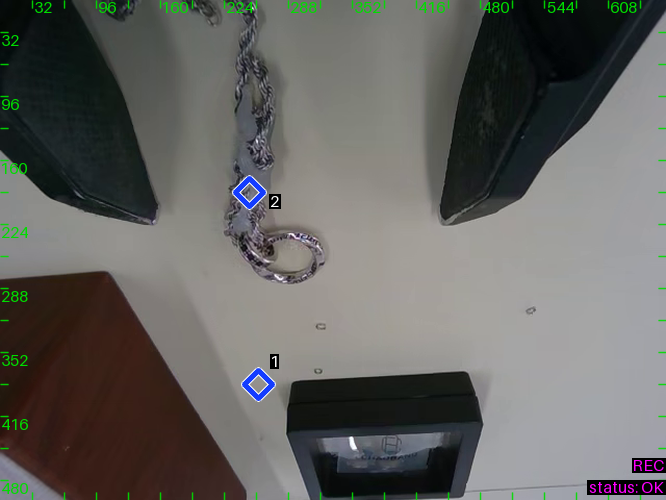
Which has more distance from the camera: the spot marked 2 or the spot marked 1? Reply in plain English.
Ranking the spot marked 1 and the spot marked 2 by depth, the farther comes out as the spot marked 1.
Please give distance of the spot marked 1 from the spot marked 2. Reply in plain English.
From the spot marked 1 to the spot marked 2 it is 9 cm.
